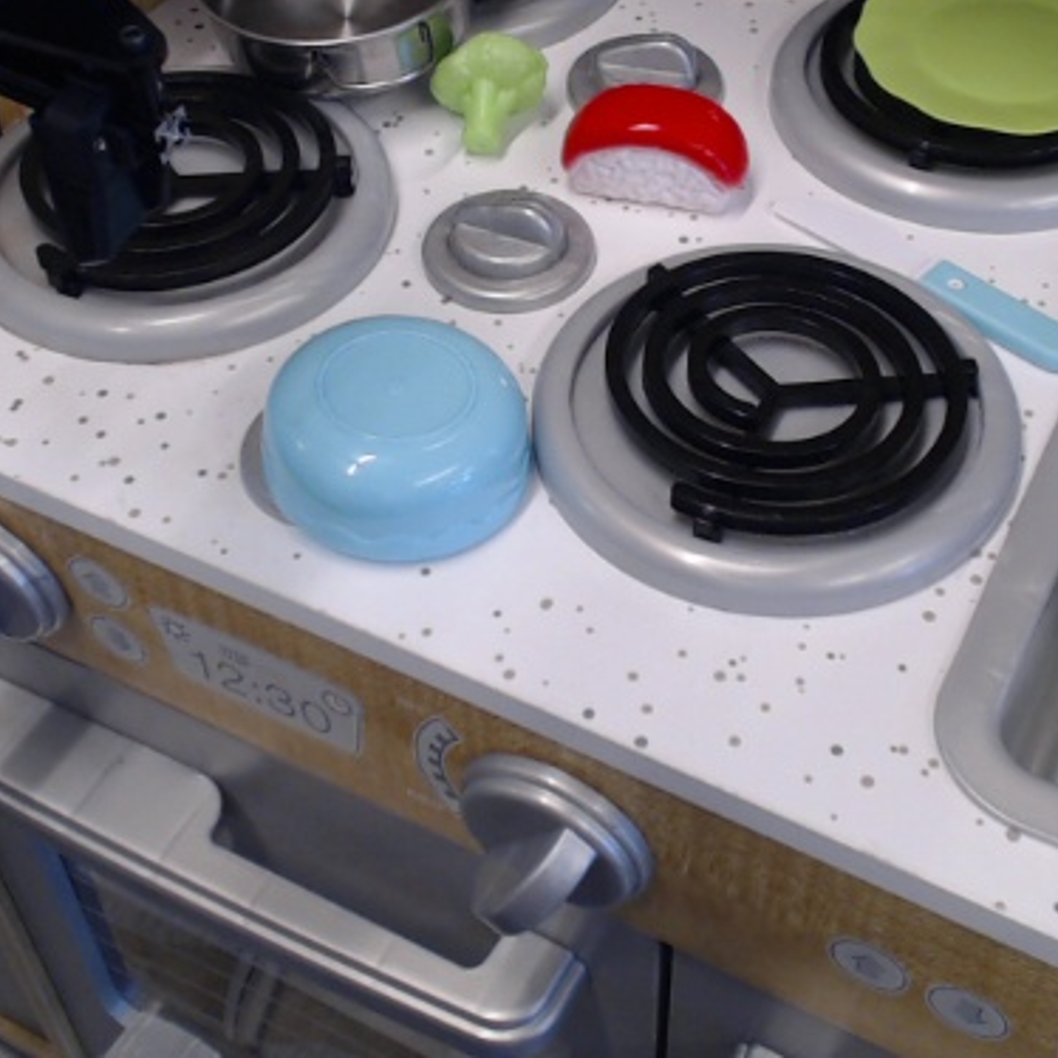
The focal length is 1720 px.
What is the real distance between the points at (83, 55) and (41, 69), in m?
0.03
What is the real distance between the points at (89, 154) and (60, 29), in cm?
2.6
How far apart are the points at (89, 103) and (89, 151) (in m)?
0.01
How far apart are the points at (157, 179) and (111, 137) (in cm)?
3.3
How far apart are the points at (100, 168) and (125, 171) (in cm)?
2.5
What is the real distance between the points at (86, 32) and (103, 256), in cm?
6.0
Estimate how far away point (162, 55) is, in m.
0.35
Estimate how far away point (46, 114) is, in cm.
36.0
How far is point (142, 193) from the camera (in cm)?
40.3
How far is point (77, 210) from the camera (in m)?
0.38
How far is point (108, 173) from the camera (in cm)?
37.2
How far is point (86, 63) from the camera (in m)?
0.35
